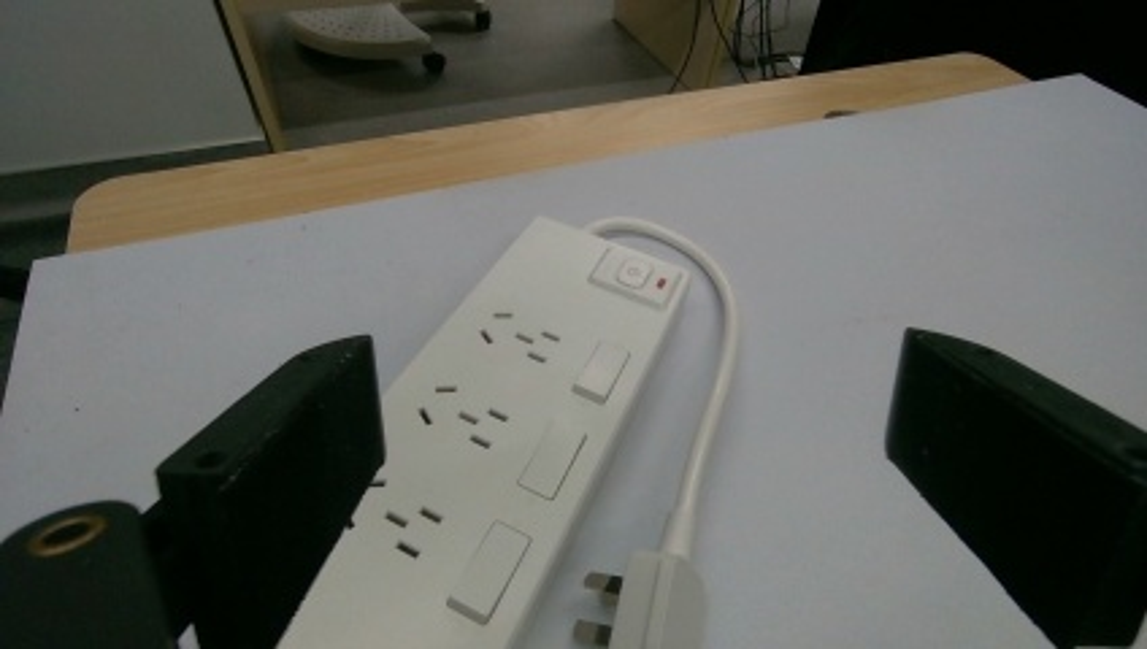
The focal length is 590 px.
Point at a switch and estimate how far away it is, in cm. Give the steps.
Position in the image: (474, 596)
Edges: (465, 616), (512, 527)
Apparent span = √((512 − 465)² + (616 − 527)²) = 101 px
True span ≈ 3.0 cm
Distance = focal length × true span ÷ apparent span = 590 × 3.0 ÷ 101 = 17.5 cm
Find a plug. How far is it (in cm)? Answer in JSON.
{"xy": [658, 590], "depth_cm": 17.4}
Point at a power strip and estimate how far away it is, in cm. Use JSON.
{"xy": [507, 404], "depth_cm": 22.6}
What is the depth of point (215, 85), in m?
1.227
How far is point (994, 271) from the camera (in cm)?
34.2
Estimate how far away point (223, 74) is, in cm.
122.0
